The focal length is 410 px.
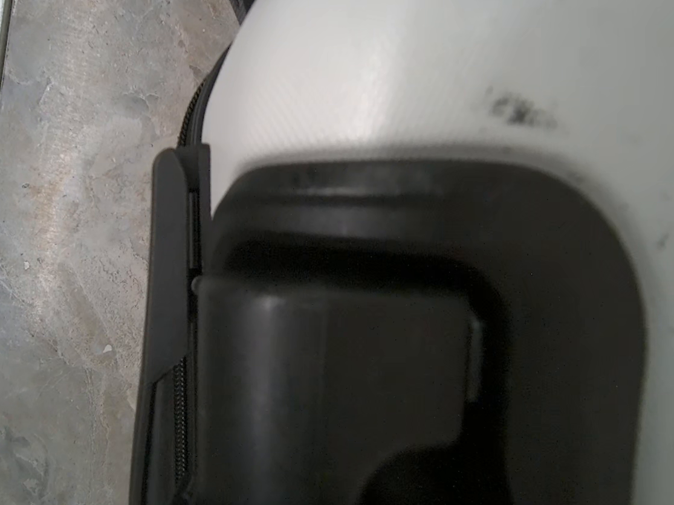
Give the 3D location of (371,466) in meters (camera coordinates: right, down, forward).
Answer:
(0.005, 0.031, 0.064)

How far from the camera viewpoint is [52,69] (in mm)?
270

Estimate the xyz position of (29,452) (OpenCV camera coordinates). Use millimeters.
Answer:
(-242, 147, 287)

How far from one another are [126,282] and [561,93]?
1.014 feet

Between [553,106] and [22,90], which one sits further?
[22,90]

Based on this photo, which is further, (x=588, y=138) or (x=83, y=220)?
(x=83, y=220)

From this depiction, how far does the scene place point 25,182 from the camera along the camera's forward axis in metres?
0.27

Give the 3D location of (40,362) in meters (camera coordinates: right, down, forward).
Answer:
(-0.230, 0.080, 0.284)

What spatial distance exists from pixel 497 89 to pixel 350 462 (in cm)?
5.6

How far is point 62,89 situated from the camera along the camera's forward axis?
27.3 cm

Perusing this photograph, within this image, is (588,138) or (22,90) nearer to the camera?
(588,138)

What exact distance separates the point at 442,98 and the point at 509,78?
0.033 ft

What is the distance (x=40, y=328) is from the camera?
0.28m

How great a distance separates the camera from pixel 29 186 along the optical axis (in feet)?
0.89

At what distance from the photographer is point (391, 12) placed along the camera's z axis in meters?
0.06

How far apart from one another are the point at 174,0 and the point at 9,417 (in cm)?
32.6

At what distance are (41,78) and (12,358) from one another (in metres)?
0.20

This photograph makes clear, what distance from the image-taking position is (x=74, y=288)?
28.7 centimetres

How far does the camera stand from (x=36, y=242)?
0.28 meters

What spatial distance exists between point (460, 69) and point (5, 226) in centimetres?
33.6

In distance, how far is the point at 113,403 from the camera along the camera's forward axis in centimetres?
30.2
